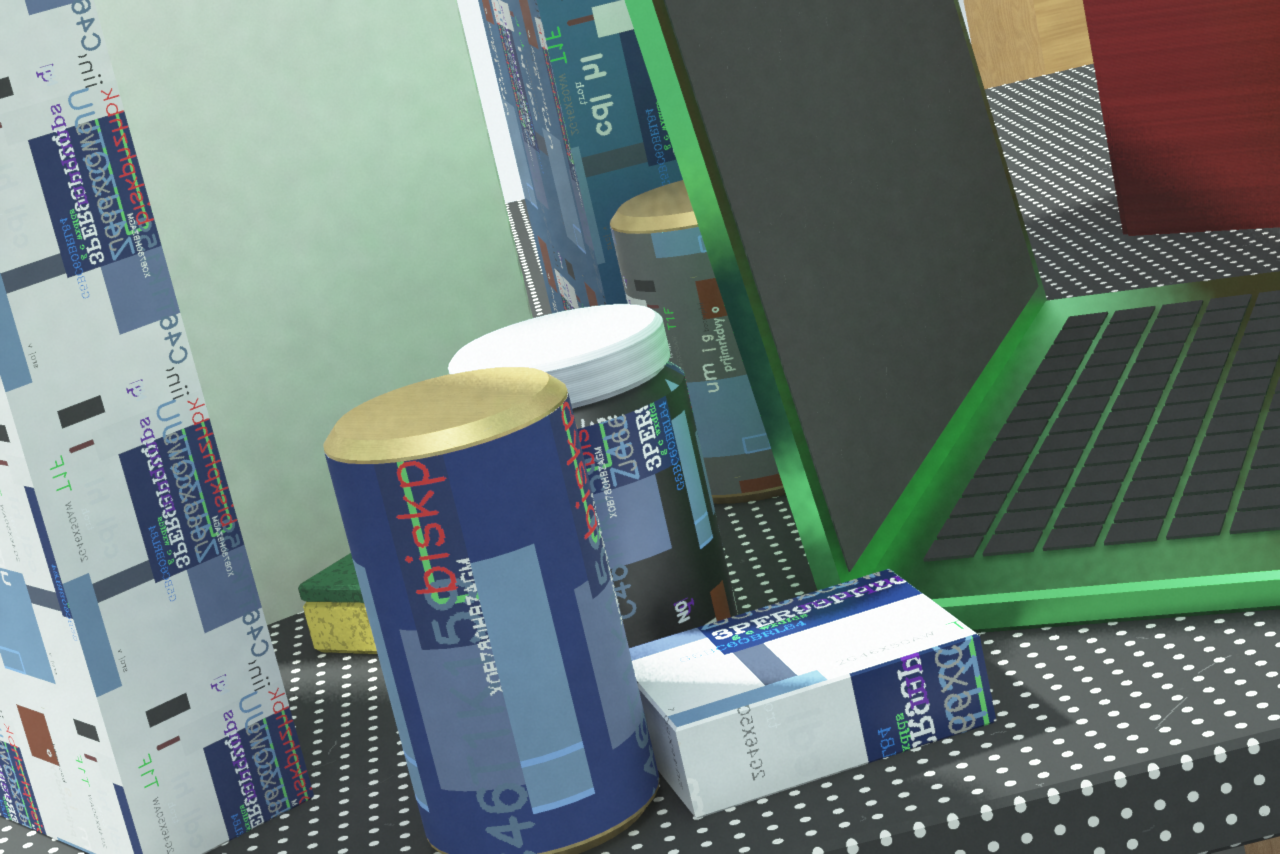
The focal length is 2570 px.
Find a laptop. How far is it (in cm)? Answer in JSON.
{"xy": [958, 334], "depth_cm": 94.5}
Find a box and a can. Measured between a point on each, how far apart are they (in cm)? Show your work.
Box: pixel (808, 690), depth ≈ 68.8 cm
Can: pixel (494, 612), depth ≈ 66.0 cm
Offset in the image plane ≈ 8.6 cm
Depth offset = 68.8 − 66.0 = 2.8 cm
Total distance = √(offset in the image plane² + depth offset²) = √(8.6² + 2.8²) = 9.0 cm
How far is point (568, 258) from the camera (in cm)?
109.9
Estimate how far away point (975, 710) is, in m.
0.70
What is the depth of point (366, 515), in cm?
66.2
